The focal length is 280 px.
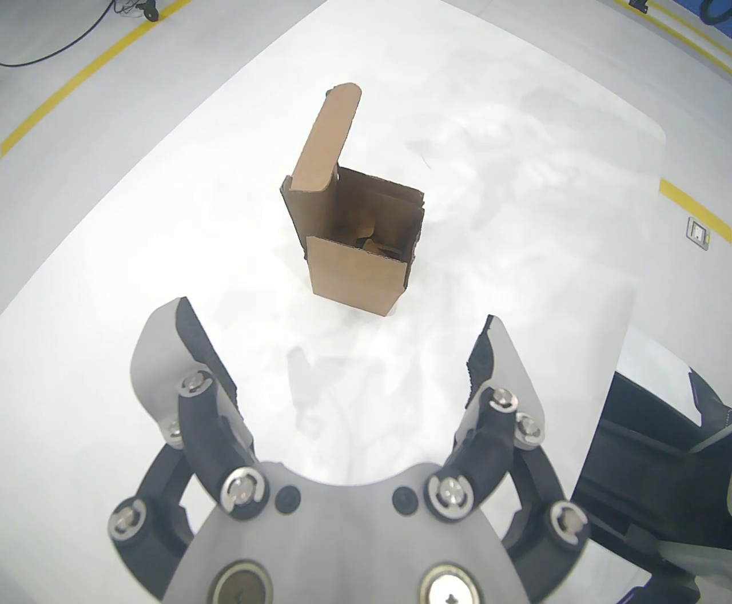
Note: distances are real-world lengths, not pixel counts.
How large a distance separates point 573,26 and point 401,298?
2.391m

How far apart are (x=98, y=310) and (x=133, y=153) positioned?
1173mm

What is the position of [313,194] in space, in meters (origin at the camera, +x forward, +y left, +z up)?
(0.146, 0.019, 0.060)

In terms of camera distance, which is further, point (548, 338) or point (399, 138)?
point (399, 138)

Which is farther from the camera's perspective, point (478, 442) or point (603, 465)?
point (603, 465)

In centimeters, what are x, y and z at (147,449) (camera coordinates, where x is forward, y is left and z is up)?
(23.6, 18.3, -12.9)

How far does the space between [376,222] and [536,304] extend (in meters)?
0.205

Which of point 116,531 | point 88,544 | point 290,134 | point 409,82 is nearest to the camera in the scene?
point 116,531

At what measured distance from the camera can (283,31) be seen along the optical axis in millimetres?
1265

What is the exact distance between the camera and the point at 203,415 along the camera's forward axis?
7.3 centimetres

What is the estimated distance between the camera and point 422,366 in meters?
0.274

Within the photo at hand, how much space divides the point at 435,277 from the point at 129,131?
1464 mm

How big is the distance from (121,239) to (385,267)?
295mm

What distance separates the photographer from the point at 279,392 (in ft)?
0.848

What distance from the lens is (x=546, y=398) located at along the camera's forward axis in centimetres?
27.3

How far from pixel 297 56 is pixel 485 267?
39.6 centimetres

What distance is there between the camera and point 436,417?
0.859 ft

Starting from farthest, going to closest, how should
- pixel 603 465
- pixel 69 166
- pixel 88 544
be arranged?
1. pixel 69 166
2. pixel 603 465
3. pixel 88 544

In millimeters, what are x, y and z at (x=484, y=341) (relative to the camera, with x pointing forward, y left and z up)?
(104, -51, -13)

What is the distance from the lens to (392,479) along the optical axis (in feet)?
0.202

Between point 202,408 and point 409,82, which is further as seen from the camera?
point 409,82

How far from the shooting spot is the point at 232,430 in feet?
0.249

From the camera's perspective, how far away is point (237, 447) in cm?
7.1
